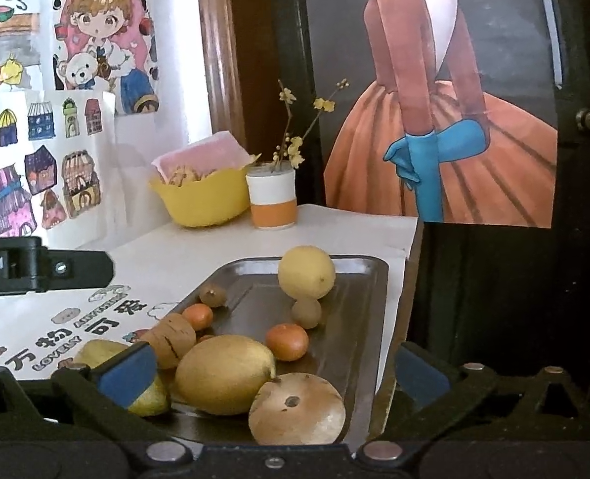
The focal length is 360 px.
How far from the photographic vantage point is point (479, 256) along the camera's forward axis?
0.86m

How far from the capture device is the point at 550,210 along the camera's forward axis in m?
0.75

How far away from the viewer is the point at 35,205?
0.43 meters

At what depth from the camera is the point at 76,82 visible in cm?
49.3

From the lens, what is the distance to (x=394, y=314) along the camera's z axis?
326 millimetres

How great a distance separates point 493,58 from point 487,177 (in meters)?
0.28

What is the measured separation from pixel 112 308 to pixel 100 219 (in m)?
0.24

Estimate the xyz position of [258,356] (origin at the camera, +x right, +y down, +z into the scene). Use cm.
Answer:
(-2.1, 6.9, 21.2)

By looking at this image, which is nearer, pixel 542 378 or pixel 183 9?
pixel 542 378

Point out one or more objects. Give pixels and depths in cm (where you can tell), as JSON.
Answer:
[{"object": "tan round fruit", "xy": [174, 335], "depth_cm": 26.6}, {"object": "flat brown fruit", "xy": [296, 409], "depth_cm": 17.1}, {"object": "large golden fruit", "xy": [224, 380], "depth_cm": 20.4}, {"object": "big yellow citrus", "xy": [306, 272], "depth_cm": 34.7}, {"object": "speckled pear", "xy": [98, 355]}]

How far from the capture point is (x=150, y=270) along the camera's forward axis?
490 millimetres

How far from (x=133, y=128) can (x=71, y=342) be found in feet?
1.49

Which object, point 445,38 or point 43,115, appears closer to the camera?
point 43,115

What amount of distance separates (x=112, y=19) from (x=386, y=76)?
0.61 metres

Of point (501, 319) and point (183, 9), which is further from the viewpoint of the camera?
point (501, 319)

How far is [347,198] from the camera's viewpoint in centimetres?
93.8

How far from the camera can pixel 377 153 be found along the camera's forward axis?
868 mm

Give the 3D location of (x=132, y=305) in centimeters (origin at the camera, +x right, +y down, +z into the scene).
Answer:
(-18.6, 7.5, 39.0)
